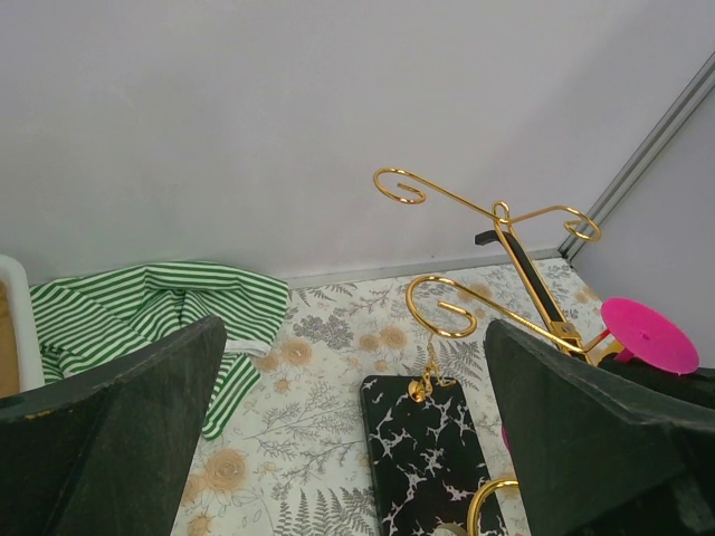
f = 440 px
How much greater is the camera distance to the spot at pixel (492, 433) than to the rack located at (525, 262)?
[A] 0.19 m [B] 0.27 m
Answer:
[A]
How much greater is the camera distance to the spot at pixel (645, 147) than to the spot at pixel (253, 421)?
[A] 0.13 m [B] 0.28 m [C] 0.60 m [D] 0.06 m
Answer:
[B]
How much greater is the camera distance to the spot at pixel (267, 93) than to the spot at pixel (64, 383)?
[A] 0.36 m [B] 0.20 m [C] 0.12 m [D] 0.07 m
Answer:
[A]
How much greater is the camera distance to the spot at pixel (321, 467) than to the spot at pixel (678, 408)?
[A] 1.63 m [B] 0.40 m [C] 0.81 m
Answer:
[B]
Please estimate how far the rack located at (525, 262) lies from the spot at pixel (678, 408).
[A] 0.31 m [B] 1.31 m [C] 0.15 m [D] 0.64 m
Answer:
[A]
